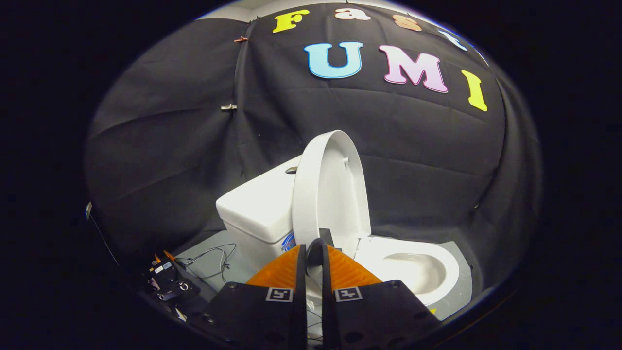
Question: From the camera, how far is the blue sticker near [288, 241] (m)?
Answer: 0.186

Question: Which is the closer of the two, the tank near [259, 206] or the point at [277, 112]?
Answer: tank near [259, 206]

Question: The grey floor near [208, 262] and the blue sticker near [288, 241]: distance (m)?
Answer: 0.888

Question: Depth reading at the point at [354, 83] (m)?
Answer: 0.603

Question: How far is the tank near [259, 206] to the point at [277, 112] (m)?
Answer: 0.798

